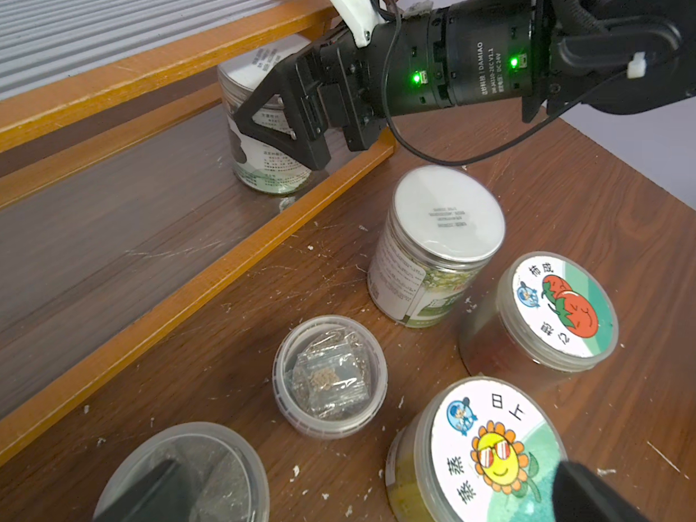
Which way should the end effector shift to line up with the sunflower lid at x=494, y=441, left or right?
right
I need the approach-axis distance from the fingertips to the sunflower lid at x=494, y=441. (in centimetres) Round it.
8
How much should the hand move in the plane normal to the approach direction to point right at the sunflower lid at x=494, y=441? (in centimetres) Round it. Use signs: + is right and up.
(7, -9)
